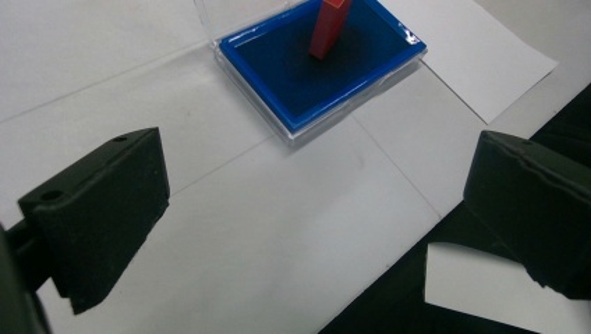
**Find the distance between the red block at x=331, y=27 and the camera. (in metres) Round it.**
0.18

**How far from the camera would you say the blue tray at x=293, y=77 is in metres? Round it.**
0.20

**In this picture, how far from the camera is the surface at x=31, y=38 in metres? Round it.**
0.20

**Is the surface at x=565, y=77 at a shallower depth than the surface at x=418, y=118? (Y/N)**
N

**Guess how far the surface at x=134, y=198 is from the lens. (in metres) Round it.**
0.07

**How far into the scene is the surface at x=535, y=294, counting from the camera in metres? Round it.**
0.18

